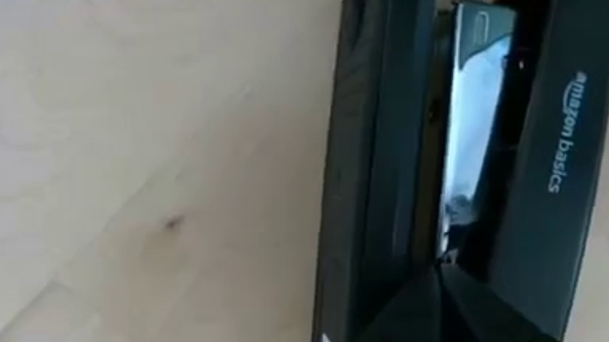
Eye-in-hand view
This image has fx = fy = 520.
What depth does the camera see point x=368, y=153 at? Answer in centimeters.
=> Depth: 9.9 centimeters.
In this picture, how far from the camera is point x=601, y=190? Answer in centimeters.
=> That's 13.2 centimeters.
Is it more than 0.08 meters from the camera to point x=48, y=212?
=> Yes
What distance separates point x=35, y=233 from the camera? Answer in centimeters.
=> Somewhere near 12.5 centimeters.
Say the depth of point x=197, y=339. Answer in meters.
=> Roughly 0.128 meters.
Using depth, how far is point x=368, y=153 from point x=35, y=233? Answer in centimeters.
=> Just about 7.8 centimeters.
